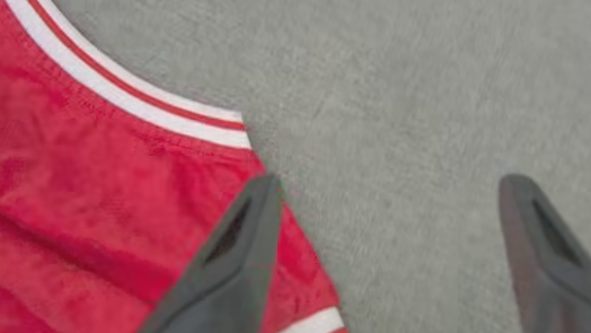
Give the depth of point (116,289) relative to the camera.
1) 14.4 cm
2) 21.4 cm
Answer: 2)
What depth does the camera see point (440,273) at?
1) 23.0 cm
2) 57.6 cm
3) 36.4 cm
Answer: 1)
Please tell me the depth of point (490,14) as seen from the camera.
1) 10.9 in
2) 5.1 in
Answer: 1)
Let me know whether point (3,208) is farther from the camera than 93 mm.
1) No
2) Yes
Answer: 2)
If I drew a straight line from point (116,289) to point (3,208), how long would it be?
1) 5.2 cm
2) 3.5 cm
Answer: 1)
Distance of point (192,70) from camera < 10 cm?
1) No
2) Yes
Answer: 1)
